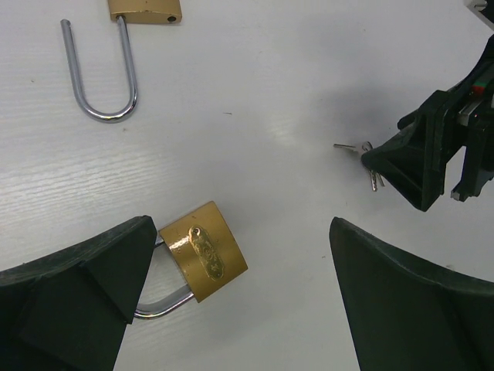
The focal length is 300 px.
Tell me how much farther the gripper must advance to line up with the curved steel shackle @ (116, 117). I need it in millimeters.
107mm in the pointing direction.

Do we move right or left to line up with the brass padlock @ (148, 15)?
From what I can see, left.

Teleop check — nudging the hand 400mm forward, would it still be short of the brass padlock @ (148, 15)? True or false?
False.

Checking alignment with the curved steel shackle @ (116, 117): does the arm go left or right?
Left!

